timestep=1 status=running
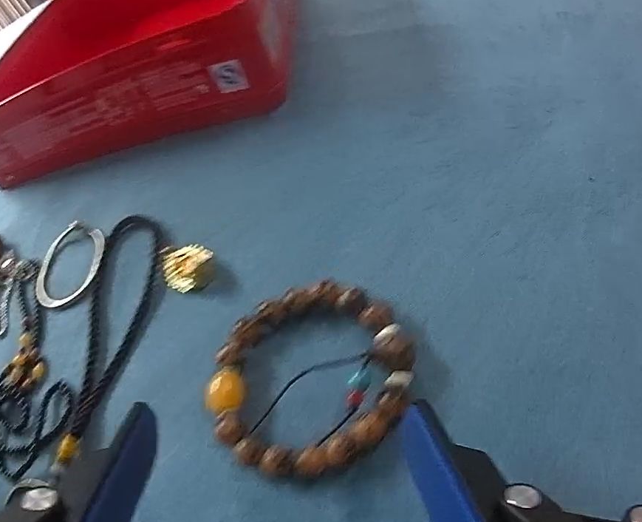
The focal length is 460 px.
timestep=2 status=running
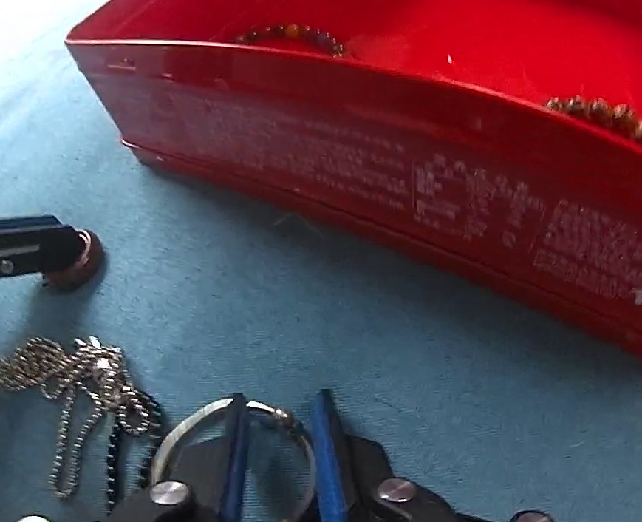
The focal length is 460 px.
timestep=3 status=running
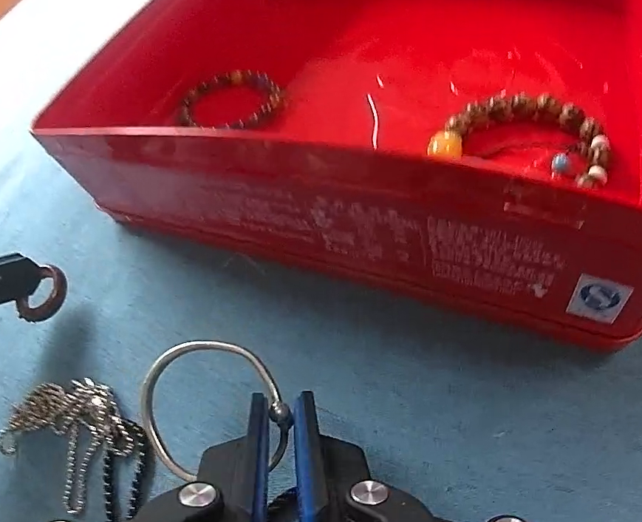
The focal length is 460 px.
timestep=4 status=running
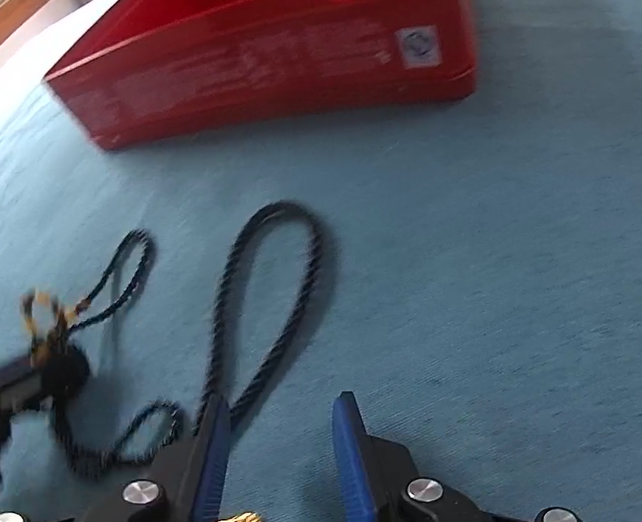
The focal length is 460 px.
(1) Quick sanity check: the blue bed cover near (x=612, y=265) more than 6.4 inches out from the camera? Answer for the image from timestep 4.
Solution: No.
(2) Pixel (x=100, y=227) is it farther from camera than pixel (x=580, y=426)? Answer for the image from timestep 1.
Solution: Yes.
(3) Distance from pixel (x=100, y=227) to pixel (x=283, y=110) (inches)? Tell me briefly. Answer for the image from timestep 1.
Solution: 4.8 inches or so.
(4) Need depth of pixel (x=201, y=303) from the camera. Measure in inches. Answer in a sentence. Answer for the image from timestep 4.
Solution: It's 6.8 inches away.
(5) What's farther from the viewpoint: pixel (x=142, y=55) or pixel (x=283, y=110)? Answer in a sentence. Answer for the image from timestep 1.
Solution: That's pixel (x=283, y=110).
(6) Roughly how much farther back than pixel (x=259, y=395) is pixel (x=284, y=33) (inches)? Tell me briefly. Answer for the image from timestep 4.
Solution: 1.5 inches.
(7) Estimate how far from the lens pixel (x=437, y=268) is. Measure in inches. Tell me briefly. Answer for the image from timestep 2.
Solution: Roughly 5.4 inches from the viewpoint.
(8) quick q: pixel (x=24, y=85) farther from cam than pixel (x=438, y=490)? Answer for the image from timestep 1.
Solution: Yes.
